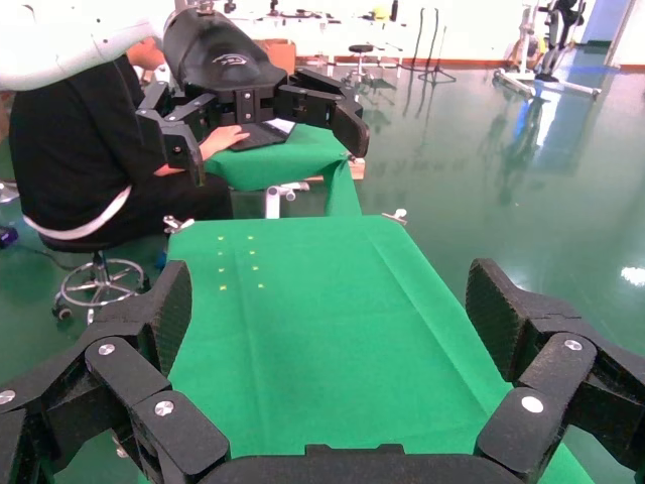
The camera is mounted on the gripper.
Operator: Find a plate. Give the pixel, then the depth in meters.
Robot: The camera can't see the plate from here.
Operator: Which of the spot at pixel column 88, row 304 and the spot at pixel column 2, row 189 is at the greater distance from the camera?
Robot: The spot at pixel column 2, row 189.
